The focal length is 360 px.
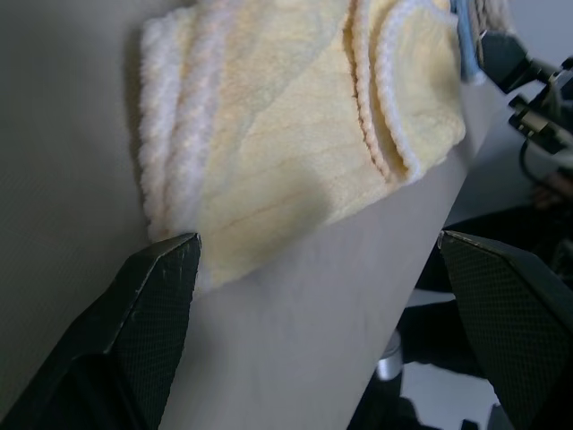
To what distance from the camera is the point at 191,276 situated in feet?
0.293

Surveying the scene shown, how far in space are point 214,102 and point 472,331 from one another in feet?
0.286

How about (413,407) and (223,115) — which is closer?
(223,115)

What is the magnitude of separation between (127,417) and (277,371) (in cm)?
7.9

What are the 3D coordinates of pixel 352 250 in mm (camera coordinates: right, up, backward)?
(35, -17, -185)

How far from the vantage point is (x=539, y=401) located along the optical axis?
63 mm

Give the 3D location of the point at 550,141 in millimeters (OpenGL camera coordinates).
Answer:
(194, 56, -255)

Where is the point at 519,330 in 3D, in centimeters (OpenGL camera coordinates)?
(4.6, -2.2, -6.8)

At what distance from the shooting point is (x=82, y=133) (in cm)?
8.4

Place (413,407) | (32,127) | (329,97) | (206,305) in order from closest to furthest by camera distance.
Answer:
(32,127)
(206,305)
(329,97)
(413,407)

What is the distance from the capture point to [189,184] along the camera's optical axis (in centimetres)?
9.5

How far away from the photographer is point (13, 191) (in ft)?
0.242

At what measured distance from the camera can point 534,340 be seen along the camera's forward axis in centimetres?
6.4

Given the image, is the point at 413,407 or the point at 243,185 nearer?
the point at 243,185

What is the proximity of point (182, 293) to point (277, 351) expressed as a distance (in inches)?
2.47

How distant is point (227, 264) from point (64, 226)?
0.152 feet

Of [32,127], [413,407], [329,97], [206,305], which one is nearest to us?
[32,127]

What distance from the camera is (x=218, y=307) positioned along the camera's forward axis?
11.0 centimetres

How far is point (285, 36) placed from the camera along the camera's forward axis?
0.106m

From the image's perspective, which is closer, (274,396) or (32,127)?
(32,127)

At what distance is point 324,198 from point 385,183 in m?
0.056

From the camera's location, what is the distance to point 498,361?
75 mm

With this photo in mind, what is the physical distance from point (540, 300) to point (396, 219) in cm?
18.2
